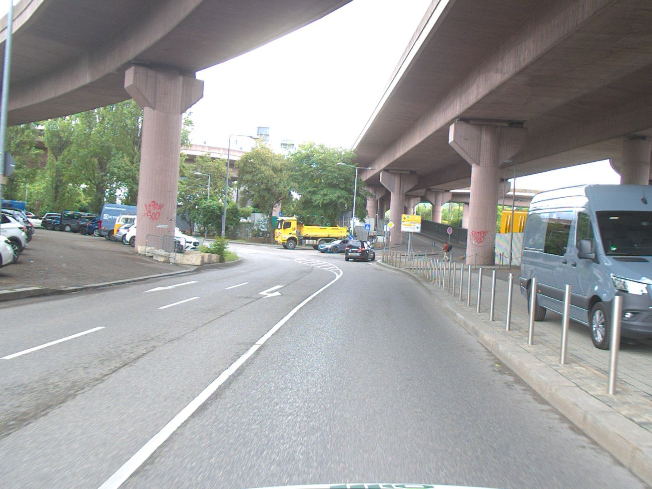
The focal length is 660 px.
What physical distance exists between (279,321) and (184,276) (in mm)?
13350

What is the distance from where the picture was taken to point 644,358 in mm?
8778

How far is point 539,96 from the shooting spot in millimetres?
38076

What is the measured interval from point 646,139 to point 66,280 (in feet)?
150

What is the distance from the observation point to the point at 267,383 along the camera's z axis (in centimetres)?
711

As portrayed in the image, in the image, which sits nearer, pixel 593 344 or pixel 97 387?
pixel 97 387

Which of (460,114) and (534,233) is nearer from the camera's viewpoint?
(534,233)

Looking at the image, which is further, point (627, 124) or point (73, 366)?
point (627, 124)

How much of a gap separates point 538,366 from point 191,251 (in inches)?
1188

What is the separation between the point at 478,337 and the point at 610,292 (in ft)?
7.28

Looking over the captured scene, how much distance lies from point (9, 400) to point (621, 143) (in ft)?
183

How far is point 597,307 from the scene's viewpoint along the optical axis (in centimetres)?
1026

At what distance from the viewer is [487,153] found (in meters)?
46.4

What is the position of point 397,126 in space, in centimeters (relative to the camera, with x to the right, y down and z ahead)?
(741, -1171, 6820)

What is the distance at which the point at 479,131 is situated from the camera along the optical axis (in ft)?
153

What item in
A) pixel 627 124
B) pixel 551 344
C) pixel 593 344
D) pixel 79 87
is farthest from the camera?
pixel 627 124

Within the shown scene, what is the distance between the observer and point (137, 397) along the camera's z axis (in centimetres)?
626

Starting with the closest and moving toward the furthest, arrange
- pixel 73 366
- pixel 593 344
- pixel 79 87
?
pixel 73 366, pixel 593 344, pixel 79 87

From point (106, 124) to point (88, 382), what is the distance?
66.0 metres

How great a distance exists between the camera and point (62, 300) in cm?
1509

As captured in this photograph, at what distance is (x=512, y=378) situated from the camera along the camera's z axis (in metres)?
7.53

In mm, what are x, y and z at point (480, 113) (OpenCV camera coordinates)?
(10509, -8495, 44507)

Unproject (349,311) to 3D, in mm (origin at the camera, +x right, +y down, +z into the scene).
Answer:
(512, 1411, 14521)
